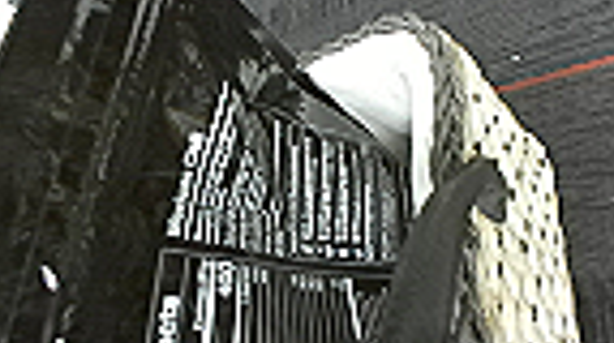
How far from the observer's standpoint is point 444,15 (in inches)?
22.29

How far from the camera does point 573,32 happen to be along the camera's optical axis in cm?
46.1

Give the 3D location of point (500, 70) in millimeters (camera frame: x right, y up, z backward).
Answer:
(264, 138, -511)

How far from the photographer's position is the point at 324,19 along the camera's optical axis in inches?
28.16

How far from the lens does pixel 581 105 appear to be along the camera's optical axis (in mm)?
454

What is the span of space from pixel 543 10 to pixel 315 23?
38.6 cm

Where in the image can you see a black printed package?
[281,220]

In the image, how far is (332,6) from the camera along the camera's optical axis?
0.71 metres

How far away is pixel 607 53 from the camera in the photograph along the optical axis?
440mm

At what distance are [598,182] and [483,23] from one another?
258 mm

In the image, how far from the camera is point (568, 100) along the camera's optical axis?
0.46m

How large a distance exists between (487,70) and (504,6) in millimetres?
88

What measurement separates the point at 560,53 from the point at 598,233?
0.23 m

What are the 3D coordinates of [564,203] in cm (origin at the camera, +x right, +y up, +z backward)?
(31.6, -4.0, -45.6)

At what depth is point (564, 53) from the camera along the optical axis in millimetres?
466
